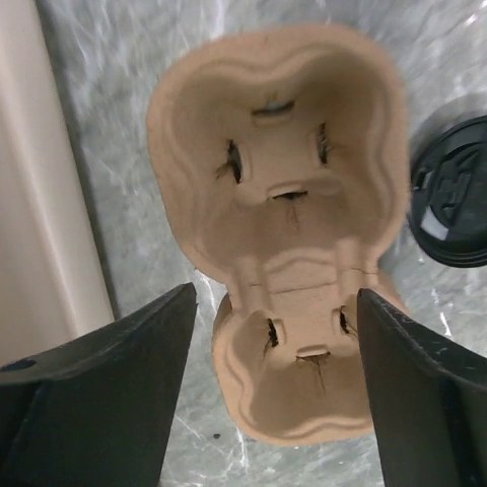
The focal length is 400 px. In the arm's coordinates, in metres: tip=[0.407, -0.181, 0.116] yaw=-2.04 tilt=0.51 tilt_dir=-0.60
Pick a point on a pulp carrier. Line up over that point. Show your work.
Pulp carrier: pixel (277, 203)
Spot straight below the gripper: (273, 254)
Offset right in the picture ≈ 0.003 m
Offset up in the picture ≈ 0.015 m
Picture right, in the arm's axes = (cos(yaw), sin(yaw)) = (cos(-2.04), sin(-2.04)) = (-0.452, -0.892)
Picture up, in the arm's axes = (-sin(yaw), cos(yaw)) = (0.892, -0.452)
Move = offset right · picture right + offset up · picture up = 0.003 · (-0.452, -0.892) + 0.015 · (0.892, -0.452) = (0.012, -0.009) m
Target = tip + move = (0.407, -0.181) + (0.012, -0.009) = (0.419, -0.190) m
Distance to move = √(0.012² + (-0.009)²) = 0.015 m
Lined up before the move (within 0.02 m)? 0.015 < 0.02, so yes
